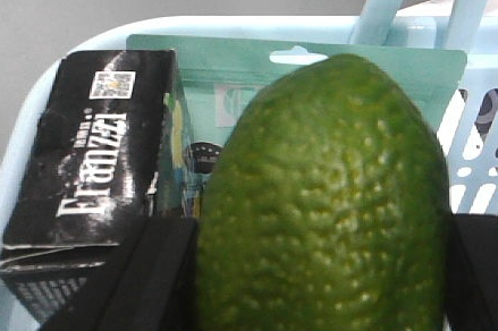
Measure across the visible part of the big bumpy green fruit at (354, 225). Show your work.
Real span: about 4.5 cm
Edge pixels: (200, 225), (445, 225)
Span in pixels = 445 - 200 = 245 px
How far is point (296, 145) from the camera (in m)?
0.099
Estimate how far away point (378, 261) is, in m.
0.094
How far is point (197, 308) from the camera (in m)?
0.100
